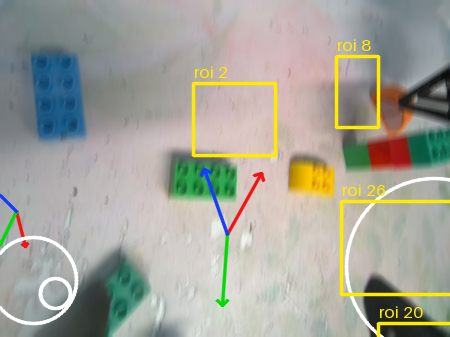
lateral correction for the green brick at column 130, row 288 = left
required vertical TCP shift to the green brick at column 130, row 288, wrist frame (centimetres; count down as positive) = 11.0
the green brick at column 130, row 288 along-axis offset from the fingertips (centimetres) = 7.3
